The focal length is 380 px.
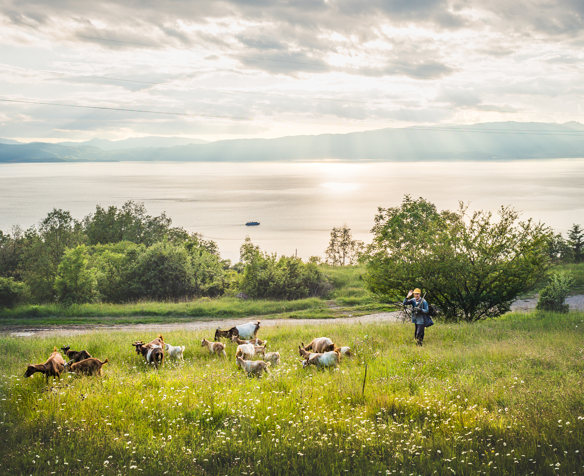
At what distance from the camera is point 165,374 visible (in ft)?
31.4

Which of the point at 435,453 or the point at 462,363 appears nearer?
the point at 435,453

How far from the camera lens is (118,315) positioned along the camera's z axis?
1056 inches

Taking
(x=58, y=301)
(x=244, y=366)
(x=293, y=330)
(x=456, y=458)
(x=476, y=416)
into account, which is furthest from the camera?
(x=58, y=301)

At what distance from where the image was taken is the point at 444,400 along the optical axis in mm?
7367

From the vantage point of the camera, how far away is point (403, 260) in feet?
61.6

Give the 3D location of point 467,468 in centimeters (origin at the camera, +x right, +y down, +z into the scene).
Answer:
(242, 319, 518)

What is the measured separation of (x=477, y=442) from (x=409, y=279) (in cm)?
1295

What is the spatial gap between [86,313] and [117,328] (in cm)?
559

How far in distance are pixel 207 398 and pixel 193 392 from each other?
23.0 inches

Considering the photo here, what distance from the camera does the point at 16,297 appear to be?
109 ft

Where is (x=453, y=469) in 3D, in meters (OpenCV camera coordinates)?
(2.24, 3.21, 5.19)

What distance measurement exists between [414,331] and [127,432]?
10.9 meters

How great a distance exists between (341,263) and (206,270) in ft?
124

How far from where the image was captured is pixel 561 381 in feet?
26.6

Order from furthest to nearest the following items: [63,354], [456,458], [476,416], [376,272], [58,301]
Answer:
[58,301] > [376,272] > [63,354] > [476,416] > [456,458]

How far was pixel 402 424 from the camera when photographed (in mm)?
6266

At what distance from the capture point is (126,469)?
5316mm

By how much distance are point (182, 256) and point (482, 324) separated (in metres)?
27.0

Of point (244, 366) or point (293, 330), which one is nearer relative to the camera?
point (244, 366)

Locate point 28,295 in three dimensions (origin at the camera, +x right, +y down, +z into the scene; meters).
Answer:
(-24.11, 5.32, 34.38)

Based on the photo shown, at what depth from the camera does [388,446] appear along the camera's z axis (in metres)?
5.75

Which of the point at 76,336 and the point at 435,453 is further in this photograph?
the point at 76,336
